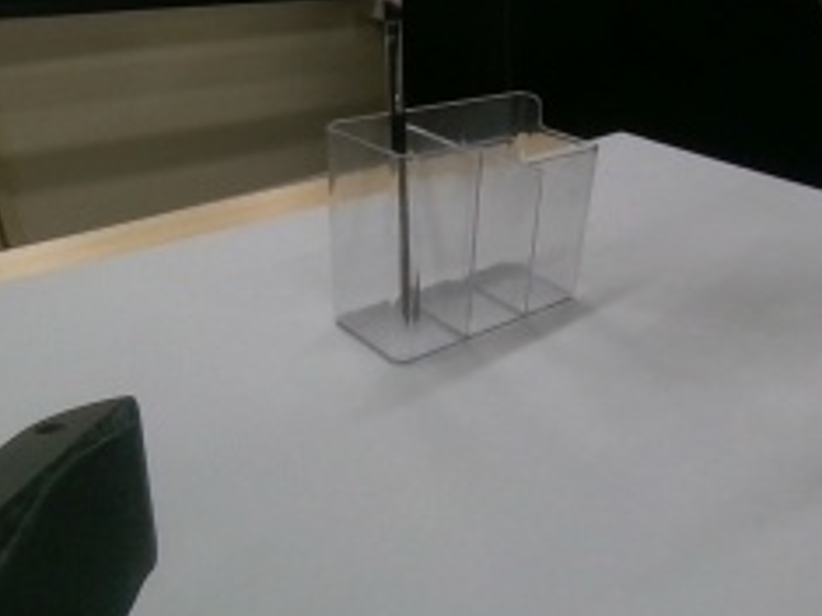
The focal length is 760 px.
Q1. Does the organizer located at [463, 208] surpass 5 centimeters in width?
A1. yes

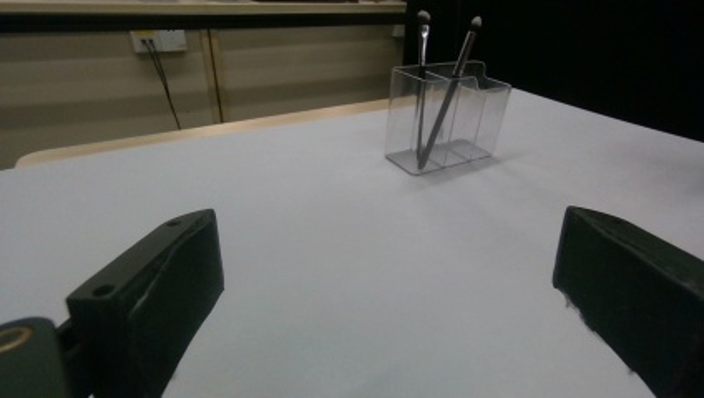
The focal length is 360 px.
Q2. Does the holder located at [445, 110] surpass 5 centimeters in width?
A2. yes

